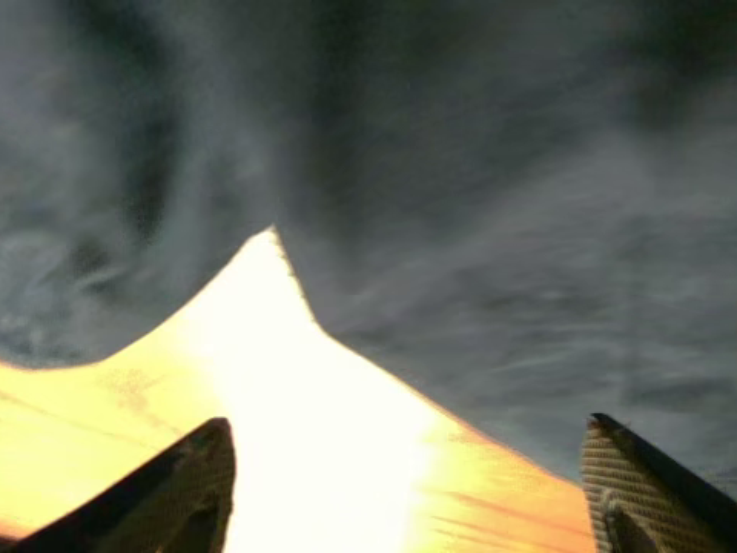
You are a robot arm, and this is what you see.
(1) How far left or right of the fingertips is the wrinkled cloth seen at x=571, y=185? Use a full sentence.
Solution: The lateral move that lines the hand up with the wrinkled cloth seen at x=571, y=185 is 4.8 cm to the right.
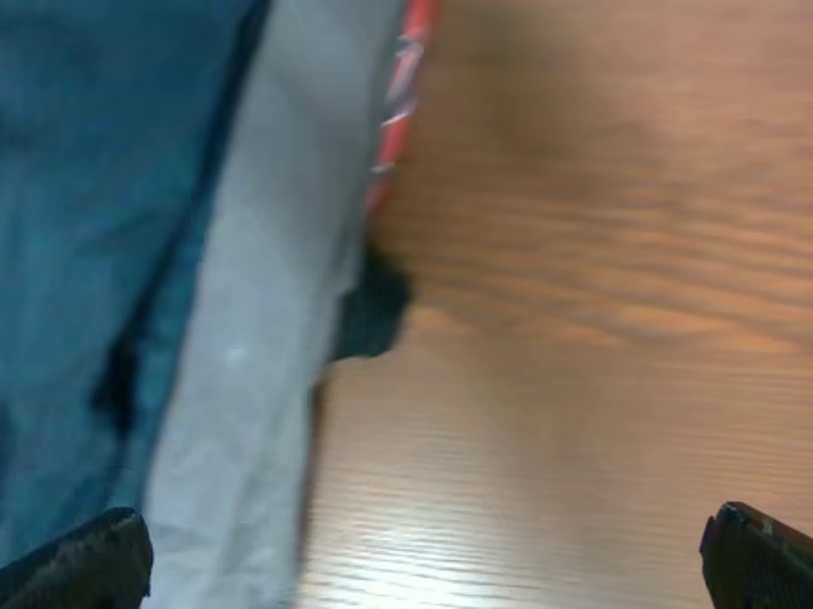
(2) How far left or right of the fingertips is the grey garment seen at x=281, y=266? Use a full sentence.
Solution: The lateral move that lines the hand up with the grey garment seen at x=281, y=266 is 6.6 cm to the left.
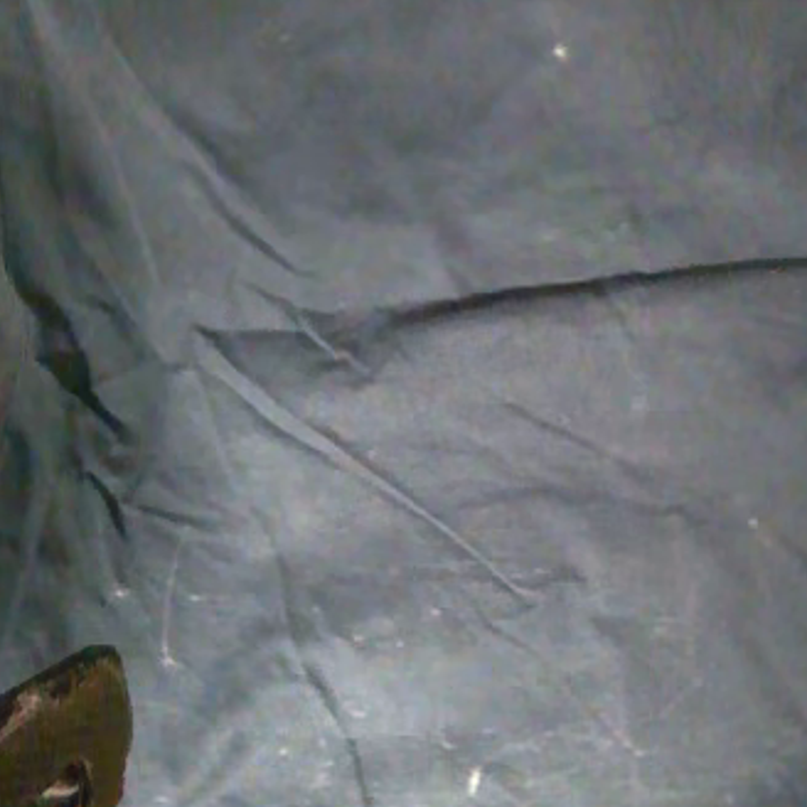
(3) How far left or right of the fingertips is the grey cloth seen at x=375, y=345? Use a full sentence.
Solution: The lateral move that lines the hand up with the grey cloth seen at x=375, y=345 is 3.2 cm to the left.
